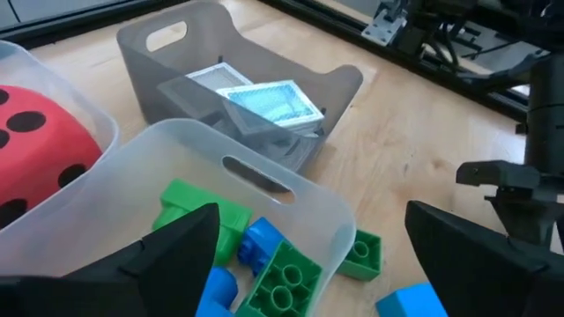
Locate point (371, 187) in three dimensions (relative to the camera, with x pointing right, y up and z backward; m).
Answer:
(0.091, -0.027, -0.299)

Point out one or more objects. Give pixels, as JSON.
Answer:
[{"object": "clear tub", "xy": [291, 190]}]

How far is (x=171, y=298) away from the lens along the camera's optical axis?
7.1 centimetres

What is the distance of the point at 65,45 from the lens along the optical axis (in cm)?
33.6

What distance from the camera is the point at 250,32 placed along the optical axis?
46.6cm

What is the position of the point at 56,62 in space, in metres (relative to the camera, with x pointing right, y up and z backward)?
(-0.253, 0.111, -0.314)

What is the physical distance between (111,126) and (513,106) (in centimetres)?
56.8

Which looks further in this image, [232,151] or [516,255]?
[232,151]

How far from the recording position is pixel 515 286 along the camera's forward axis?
6.2 centimetres

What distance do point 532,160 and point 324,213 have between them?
0.207 m

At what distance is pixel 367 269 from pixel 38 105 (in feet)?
0.787

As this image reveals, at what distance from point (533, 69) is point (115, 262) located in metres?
0.360

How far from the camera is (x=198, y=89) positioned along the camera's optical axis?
21.7 cm

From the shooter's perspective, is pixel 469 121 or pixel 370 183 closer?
pixel 370 183

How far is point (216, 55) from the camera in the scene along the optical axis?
34.9cm

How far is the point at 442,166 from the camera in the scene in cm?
34.7

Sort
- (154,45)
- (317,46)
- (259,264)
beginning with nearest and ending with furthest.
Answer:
(259,264) → (154,45) → (317,46)

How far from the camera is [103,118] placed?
0.175 m
